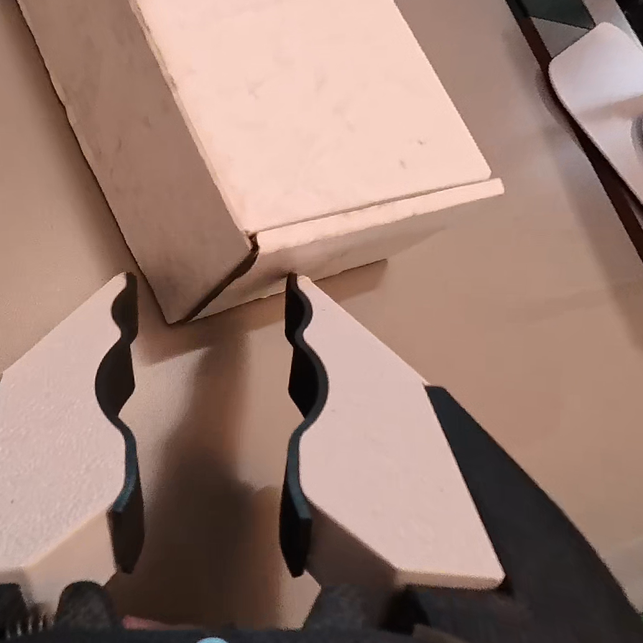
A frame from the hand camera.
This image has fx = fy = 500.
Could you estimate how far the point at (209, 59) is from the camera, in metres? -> 0.127 m
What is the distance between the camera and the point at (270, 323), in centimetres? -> 17.8 cm
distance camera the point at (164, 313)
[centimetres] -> 15.2 cm
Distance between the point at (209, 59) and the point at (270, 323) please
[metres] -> 0.086 m
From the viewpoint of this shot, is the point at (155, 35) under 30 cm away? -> Yes
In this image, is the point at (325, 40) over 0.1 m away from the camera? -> Yes
